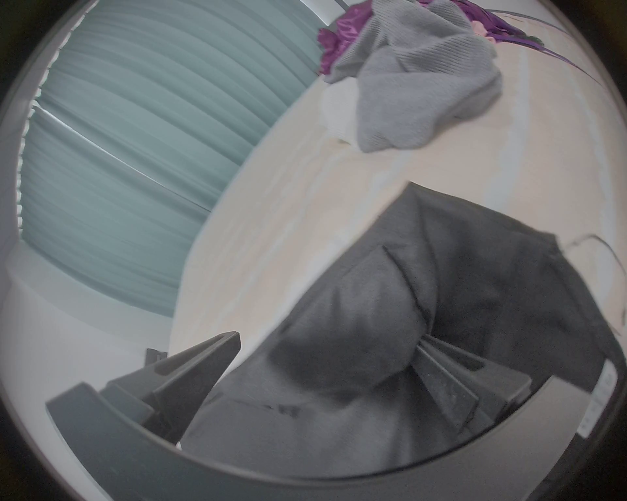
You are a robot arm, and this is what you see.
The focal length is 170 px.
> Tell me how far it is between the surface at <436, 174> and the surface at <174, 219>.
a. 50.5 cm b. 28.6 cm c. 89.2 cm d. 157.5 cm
d. 157.5 cm
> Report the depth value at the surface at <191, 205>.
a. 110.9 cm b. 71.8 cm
a. 110.9 cm
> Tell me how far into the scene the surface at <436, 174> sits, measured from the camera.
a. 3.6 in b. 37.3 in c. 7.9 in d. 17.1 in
a. 3.6 in
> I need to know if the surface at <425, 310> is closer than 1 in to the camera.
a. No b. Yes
a. No
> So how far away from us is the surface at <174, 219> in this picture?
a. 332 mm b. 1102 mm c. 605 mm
b. 1102 mm
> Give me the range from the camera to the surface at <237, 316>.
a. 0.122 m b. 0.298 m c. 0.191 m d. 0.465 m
c. 0.191 m
